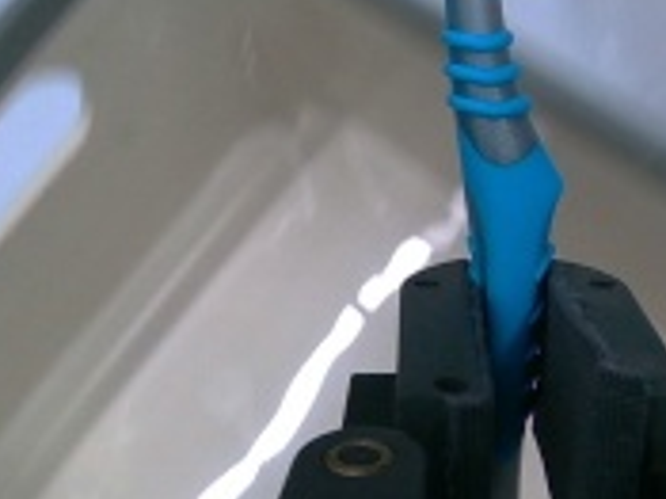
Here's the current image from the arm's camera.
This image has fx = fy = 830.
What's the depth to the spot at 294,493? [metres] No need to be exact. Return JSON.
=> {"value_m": 0.07}
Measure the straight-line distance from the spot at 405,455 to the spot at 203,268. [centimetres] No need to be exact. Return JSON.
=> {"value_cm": 19}
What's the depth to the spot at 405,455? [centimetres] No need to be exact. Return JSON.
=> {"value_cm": 7}
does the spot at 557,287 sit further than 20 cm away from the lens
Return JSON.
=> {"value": false}
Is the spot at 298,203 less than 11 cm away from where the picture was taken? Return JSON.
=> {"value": false}
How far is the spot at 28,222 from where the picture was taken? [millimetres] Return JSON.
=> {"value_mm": 229}
